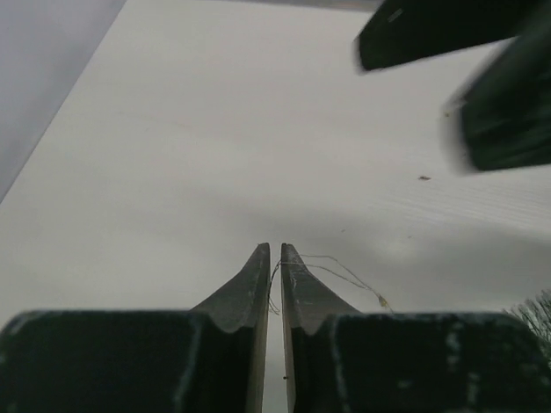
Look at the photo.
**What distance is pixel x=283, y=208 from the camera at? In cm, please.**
36.3 cm.

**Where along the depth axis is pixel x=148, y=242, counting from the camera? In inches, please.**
14.5 in.

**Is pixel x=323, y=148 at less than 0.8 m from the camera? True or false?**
True.

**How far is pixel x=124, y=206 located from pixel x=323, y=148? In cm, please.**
23.5 cm.

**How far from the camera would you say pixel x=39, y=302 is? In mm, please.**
356 mm.

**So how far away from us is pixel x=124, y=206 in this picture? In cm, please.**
38.9 cm.

